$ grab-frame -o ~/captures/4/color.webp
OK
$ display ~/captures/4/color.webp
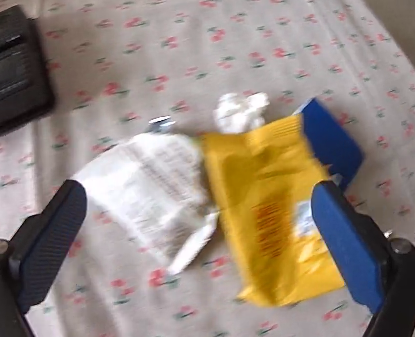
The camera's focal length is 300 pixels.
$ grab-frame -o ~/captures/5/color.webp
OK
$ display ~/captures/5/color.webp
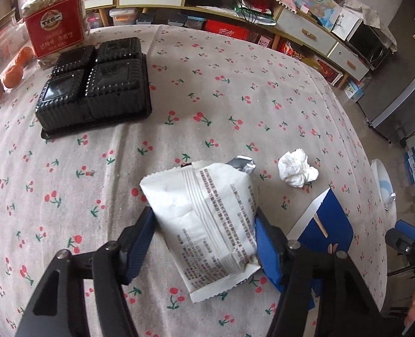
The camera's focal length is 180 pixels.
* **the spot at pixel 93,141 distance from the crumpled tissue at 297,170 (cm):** 17.7
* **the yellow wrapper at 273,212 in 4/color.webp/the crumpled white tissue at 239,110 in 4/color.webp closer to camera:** yellow wrapper
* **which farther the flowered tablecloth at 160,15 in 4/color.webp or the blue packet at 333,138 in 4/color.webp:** flowered tablecloth
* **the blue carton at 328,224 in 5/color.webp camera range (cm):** 12.8
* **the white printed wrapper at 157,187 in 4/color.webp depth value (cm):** 18.7
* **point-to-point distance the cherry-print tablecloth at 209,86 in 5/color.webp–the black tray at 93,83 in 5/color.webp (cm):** 12.4
